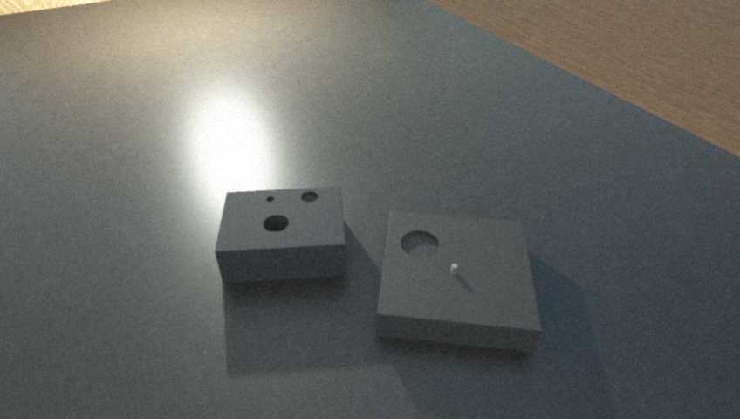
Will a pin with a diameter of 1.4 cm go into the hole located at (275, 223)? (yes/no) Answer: yes
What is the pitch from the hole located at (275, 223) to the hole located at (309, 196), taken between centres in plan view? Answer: 5.1 cm
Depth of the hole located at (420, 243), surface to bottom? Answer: 0.6 cm
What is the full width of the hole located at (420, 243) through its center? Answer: 3.8 cm
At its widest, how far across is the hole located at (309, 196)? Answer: 1.8 cm
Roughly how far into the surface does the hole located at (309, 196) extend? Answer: 0.6 cm
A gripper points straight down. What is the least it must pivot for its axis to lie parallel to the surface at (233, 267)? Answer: 0°
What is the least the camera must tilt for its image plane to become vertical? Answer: 40°
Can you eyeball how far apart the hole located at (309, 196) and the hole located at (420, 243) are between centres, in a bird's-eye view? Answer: 12.3 cm
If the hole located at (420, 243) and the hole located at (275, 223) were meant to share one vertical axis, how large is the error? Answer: 13.9 cm
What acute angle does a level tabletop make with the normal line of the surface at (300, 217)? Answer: 90°
